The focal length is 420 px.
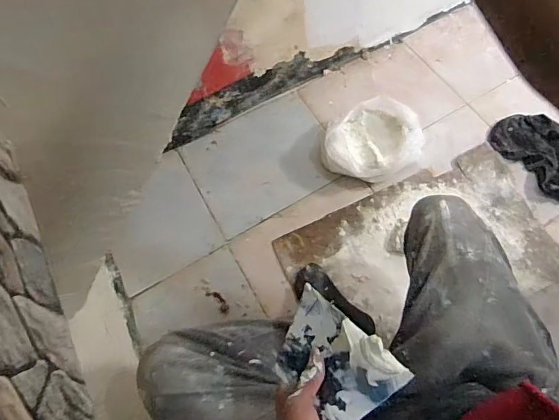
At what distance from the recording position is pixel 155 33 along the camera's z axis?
1.341 feet

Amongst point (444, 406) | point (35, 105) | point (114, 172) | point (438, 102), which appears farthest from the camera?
point (438, 102)

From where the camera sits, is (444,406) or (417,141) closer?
(444,406)

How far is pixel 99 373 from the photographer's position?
2.931 feet

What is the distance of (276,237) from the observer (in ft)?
3.563

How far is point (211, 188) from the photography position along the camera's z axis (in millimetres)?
1163

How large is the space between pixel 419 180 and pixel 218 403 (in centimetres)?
75.0

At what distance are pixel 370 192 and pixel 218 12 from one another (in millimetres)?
779

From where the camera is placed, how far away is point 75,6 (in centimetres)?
35.3

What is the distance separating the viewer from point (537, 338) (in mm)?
526

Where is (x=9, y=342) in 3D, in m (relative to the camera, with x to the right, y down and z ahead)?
(-0.154, 0.075, 0.261)

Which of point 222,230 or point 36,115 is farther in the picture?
point 222,230

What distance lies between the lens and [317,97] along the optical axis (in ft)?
4.107

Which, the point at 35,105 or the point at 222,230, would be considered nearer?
the point at 35,105

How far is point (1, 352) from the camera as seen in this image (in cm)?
25.1

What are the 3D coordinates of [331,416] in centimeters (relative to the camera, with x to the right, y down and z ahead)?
(5.5, 20.9, 43.5)

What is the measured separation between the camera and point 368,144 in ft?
3.680

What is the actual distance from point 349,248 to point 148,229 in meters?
0.520

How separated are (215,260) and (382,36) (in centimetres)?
85.4

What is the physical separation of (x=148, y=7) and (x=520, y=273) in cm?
97.3

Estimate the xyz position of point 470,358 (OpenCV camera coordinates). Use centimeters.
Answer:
(24.4, 18.8, 52.5)

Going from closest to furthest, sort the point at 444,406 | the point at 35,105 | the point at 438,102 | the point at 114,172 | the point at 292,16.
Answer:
1. the point at 35,105
2. the point at 444,406
3. the point at 114,172
4. the point at 292,16
5. the point at 438,102

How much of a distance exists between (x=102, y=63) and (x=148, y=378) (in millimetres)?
415
